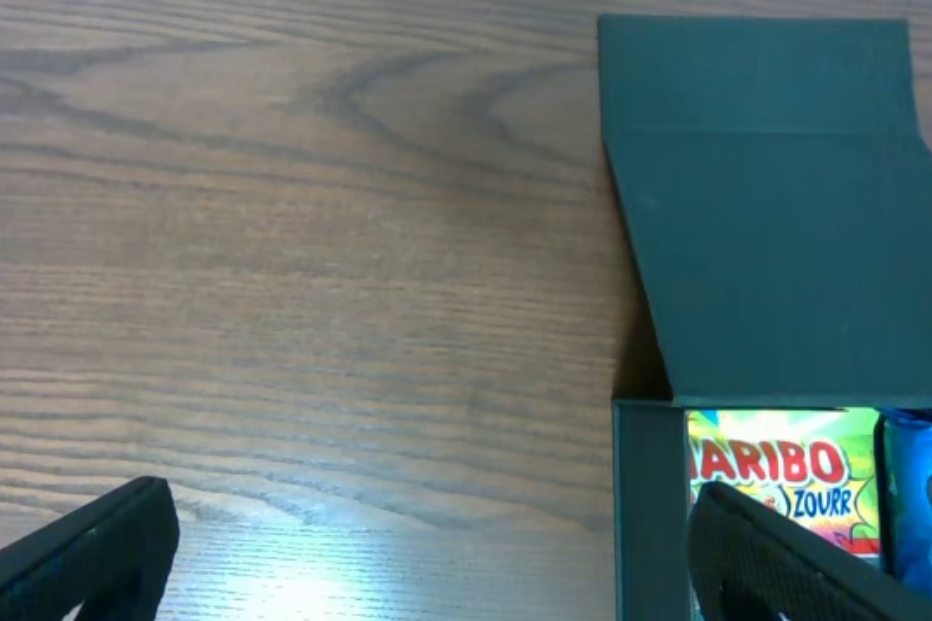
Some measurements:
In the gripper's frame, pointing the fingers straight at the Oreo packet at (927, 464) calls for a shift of 25.6 cm right and 12.3 cm down.
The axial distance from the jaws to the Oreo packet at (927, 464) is 15.1 cm.
